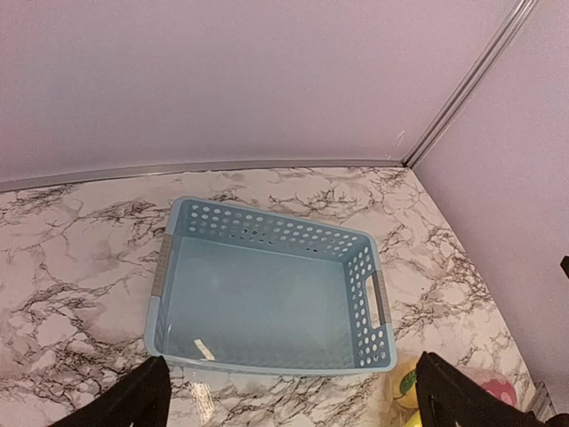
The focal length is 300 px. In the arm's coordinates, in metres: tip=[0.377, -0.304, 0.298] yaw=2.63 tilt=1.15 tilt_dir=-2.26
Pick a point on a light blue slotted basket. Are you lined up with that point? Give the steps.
Light blue slotted basket: pixel (261, 293)
Spot straight below the gripper: (207, 412)
Error right in the picture ≈ 0.060 m
Error up in the picture ≈ 0.173 m
Picture right, in the arm's axes = (cos(yaw), sin(yaw)) = (cos(2.63), sin(2.63)) = (-0.872, 0.490)
Picture up, in the arm's axes = (-sin(yaw), cos(yaw)) = (-0.490, -0.872)
Move = error right * picture right + error up * picture up = 0.060 * (-0.872, 0.490) + 0.173 * (-0.490, -0.872) = (-0.137, -0.121) m
New position = tip + move = (0.377, -0.304) + (-0.137, -0.121) = (0.240, -0.425) m
Length of the move = sqrt((-0.137)^2 + (-0.121)^2) = 0.183 m
Lined up (within 0.02 m)? 0.183 >= 0.02, so no
